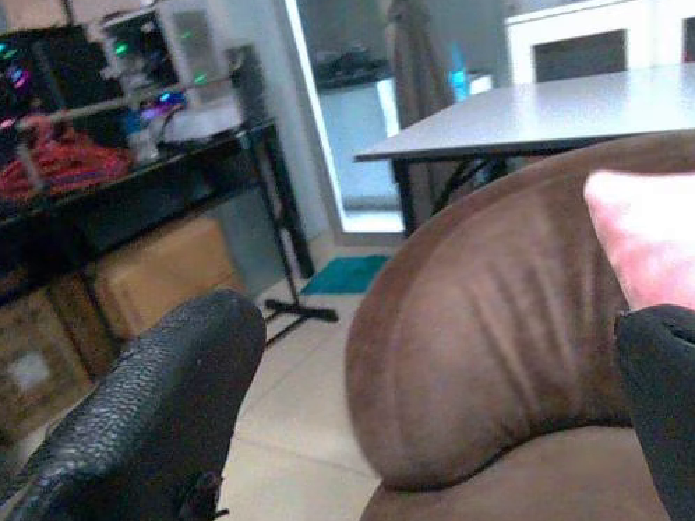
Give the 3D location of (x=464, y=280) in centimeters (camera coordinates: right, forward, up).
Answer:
(15.1, 72.7, -2.6)

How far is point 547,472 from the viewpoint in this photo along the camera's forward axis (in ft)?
2.255

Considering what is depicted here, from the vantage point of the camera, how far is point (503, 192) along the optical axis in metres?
0.788

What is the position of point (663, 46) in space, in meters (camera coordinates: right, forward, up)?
(0.730, 1.275, 0.494)

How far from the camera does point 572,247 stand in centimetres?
73.2

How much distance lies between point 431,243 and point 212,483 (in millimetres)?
694

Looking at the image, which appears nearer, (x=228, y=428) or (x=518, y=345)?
(x=228, y=428)

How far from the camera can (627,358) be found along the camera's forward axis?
0.318 ft

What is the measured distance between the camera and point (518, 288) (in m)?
0.735

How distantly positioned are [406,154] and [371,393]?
51.7cm

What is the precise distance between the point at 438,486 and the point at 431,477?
0.021 m

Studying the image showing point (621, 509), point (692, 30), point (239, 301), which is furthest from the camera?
point (692, 30)

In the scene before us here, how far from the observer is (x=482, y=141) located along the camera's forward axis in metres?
0.978

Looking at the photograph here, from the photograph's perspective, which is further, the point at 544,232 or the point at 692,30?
the point at 692,30

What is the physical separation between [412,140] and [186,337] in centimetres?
108.2

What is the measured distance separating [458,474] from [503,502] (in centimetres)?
7.2

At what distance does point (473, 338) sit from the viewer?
2.349ft

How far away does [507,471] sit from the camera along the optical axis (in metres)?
0.712

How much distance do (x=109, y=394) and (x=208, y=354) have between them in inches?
0.60

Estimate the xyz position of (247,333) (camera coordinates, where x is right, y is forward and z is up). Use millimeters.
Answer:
(-17, 98, -12)

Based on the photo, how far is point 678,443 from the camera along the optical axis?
3.02 inches

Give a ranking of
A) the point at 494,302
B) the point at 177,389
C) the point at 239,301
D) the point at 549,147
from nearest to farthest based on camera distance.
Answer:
the point at 177,389, the point at 239,301, the point at 494,302, the point at 549,147

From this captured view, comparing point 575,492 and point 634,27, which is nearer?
point 575,492
